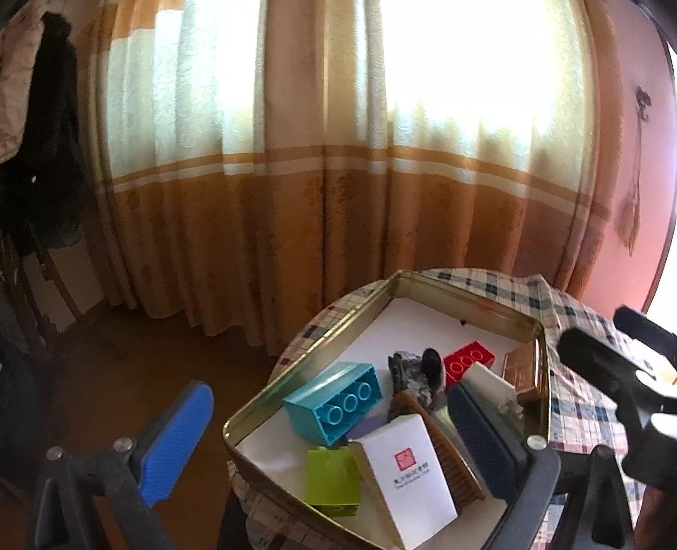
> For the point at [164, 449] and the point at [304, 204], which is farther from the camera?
The point at [304, 204]
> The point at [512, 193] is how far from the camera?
57.2 centimeters
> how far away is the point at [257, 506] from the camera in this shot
13.6 centimeters
